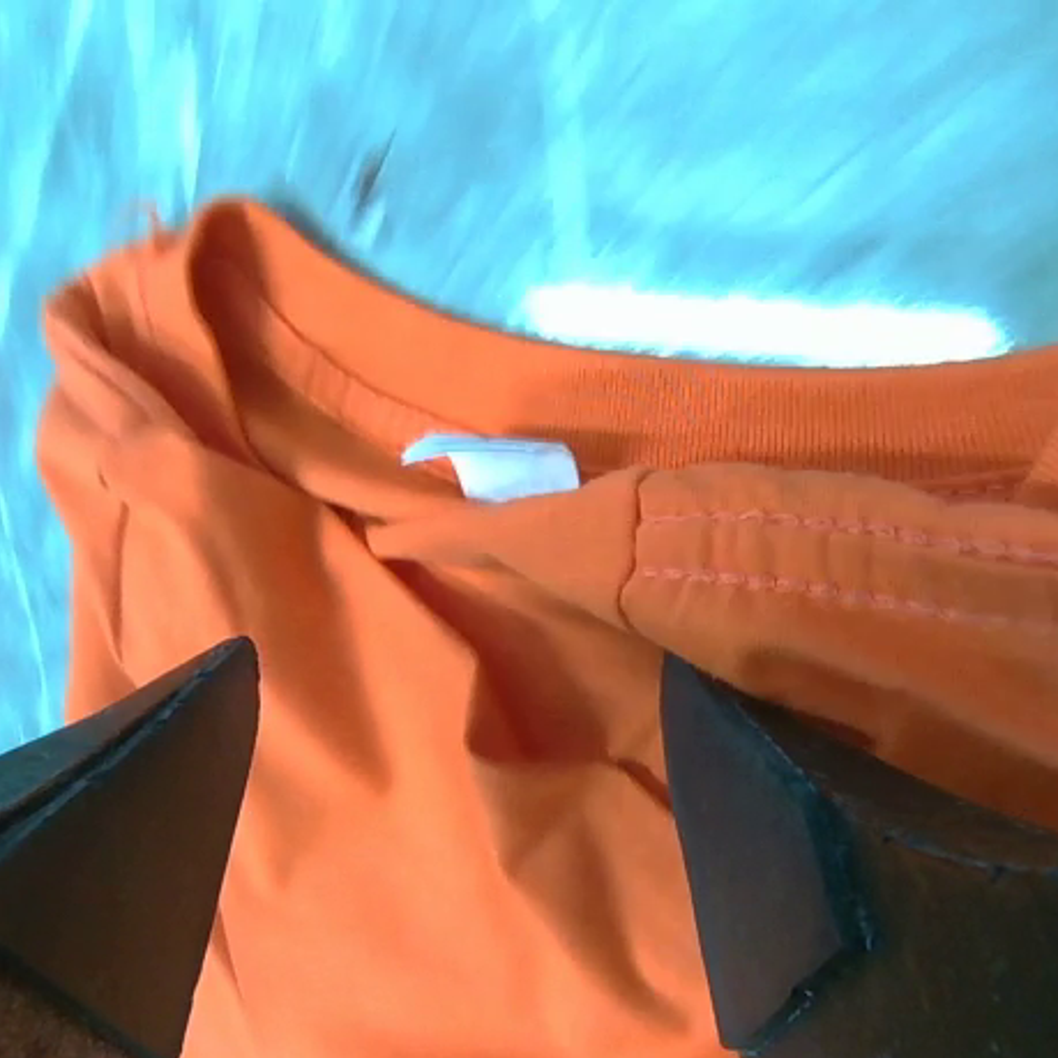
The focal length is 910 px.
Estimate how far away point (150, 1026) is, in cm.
10.3
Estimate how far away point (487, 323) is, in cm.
16.0
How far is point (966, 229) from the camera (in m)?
0.113
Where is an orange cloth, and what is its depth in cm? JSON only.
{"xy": [948, 558], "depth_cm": 10.6}
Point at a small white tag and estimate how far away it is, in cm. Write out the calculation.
Pixel: (499, 471)
Edge pixels: (488, 501), (493, 439)
Size in pixels = sqrt((493 - 488)^2 + (501 - 439)^2) = 62 px
Real size: about 1.0 cm
Distance = focal length * real size / size in pixels = 910 * 1.0 / 62 = 14.7 cm
